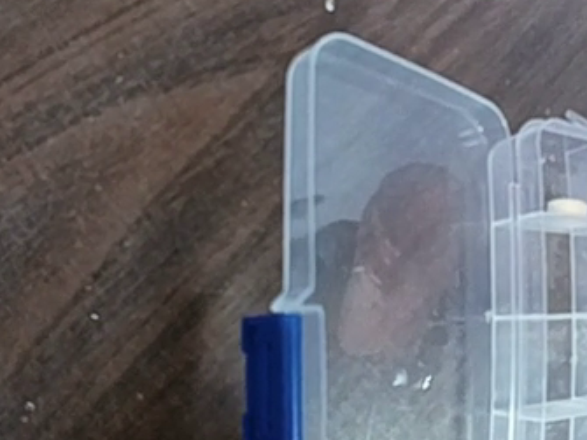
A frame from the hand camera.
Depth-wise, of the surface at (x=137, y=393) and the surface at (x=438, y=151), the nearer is the surface at (x=137, y=393).
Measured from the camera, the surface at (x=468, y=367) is 14.2 centimeters away.
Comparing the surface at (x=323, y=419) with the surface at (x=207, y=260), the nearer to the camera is the surface at (x=323, y=419).
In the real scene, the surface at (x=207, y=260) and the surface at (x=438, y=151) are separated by 6.3 centimeters, point to point.
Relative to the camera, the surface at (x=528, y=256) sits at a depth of 13.6 centimeters.
